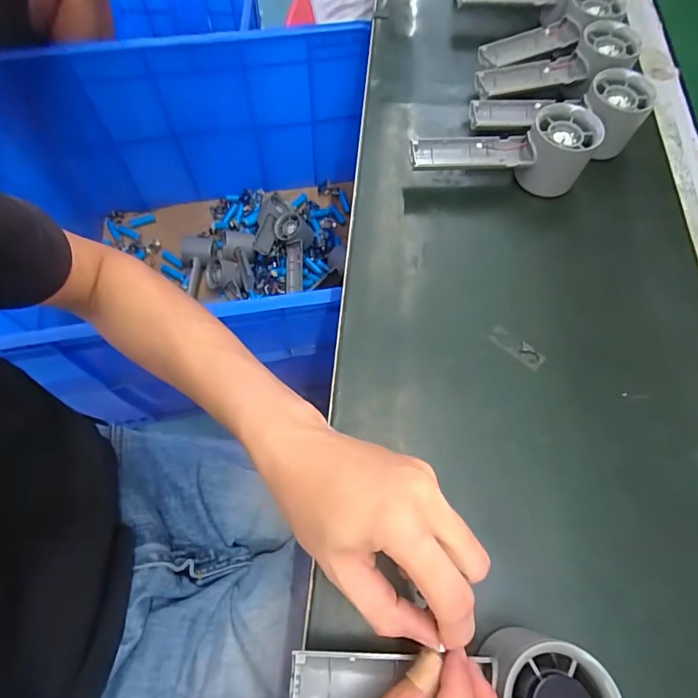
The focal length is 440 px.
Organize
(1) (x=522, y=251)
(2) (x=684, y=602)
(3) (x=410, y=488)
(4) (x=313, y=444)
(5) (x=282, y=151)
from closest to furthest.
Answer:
(3) (x=410, y=488) < (4) (x=313, y=444) < (2) (x=684, y=602) < (1) (x=522, y=251) < (5) (x=282, y=151)

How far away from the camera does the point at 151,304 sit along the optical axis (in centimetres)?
31.7

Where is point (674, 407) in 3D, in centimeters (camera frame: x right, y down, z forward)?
(24.3, 4.3, 32.8)

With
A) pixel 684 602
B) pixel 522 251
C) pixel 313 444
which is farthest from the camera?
pixel 522 251

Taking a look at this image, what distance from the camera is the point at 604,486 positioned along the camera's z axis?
31.2 cm

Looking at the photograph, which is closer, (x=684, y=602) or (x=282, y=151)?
(x=684, y=602)

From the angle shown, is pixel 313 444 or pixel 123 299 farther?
pixel 123 299

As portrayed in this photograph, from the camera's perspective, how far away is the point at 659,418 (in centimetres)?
32.5

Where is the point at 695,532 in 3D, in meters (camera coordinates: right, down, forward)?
(0.234, 0.124, 0.298)

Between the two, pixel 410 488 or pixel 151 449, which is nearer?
pixel 410 488

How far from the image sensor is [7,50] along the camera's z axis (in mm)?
581

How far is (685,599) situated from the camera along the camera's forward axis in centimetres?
28.2

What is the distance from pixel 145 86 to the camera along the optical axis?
67.2cm

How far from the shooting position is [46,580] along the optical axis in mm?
329

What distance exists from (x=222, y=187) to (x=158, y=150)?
0.126 metres

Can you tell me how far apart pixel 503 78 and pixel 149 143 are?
60.0 centimetres

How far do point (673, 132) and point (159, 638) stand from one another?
26.76 inches

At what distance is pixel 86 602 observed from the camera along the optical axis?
34.9cm

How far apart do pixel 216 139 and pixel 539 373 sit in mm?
694

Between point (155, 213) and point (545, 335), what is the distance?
0.786 m

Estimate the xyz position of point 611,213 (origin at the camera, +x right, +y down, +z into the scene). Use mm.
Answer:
(241, -124, 404)

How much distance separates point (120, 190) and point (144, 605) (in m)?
0.718

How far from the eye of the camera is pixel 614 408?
329mm
